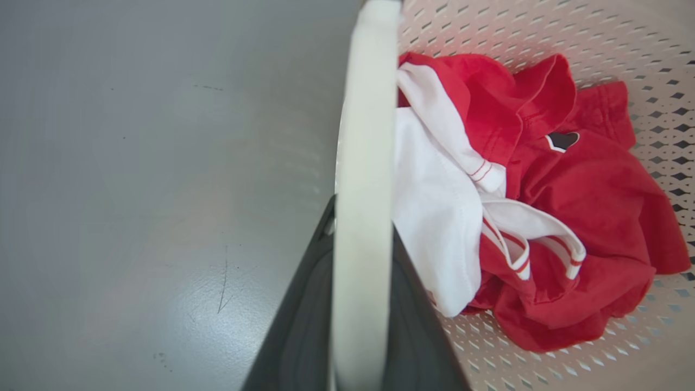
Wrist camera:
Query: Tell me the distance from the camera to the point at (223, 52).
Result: 19.7cm.
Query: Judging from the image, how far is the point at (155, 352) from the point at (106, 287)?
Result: 6.2cm.
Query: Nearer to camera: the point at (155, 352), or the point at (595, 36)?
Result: The point at (595, 36).
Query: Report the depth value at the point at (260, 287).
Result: 20.5cm.
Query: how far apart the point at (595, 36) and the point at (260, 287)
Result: 27.9cm.
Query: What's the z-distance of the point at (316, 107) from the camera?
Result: 20.8cm.
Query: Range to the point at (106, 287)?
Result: 18.8cm.
